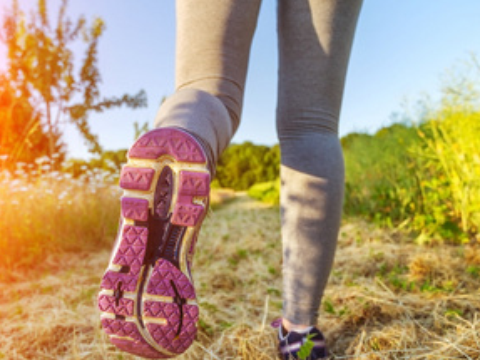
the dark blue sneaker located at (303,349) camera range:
30 in
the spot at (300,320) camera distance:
32 in
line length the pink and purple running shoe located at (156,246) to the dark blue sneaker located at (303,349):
13 in
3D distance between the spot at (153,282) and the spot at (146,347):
3 in
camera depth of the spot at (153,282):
22 in
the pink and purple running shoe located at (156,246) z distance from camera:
23 in
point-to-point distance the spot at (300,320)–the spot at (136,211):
15 in
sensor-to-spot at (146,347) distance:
23 in
